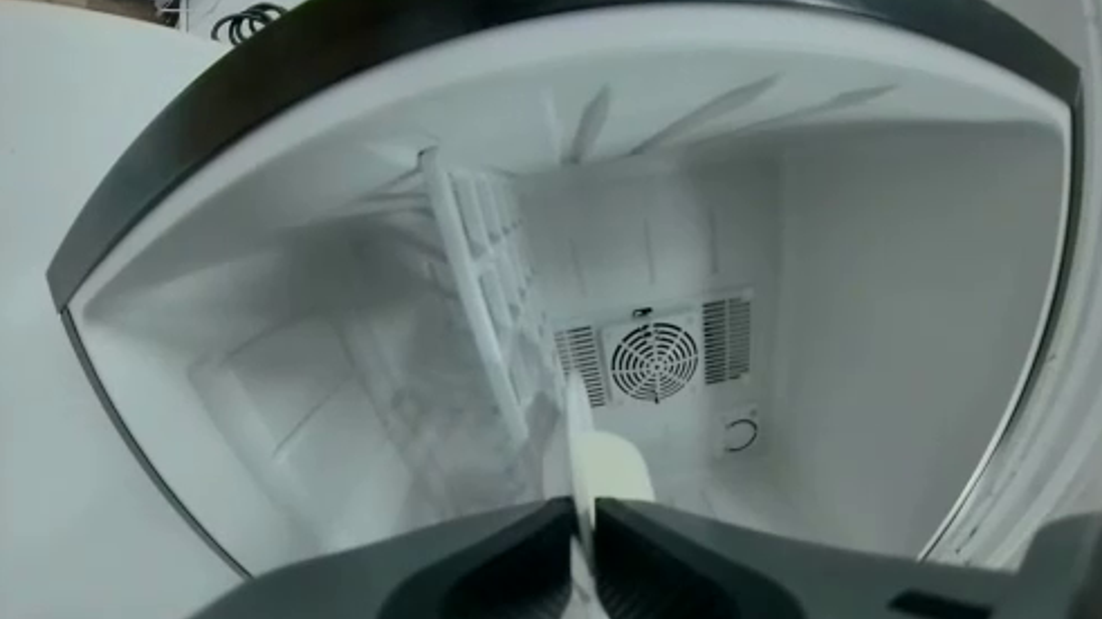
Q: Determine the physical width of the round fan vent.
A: About 3 in.
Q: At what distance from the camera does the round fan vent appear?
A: About 12 in.
